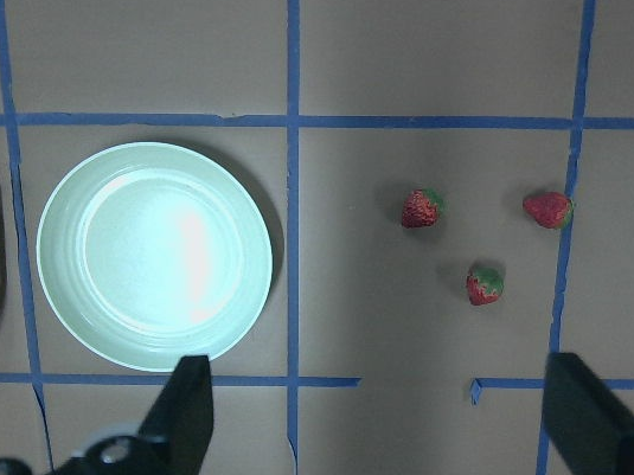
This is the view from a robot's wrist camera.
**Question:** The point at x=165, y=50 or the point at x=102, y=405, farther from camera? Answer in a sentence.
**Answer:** That's the point at x=102, y=405.

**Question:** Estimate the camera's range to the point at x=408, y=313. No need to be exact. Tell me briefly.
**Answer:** Maybe 50 centimeters.

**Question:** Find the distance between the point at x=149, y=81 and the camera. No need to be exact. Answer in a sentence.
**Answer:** Its depth is about 46 centimeters.

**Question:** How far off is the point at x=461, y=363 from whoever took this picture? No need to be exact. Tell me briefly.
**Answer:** Looks like 51 centimeters.

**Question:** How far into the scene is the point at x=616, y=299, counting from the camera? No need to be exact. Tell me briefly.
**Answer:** About 49 centimeters from the camera.

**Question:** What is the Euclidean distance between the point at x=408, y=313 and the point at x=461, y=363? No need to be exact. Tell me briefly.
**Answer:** About 7 centimeters, straight-line.

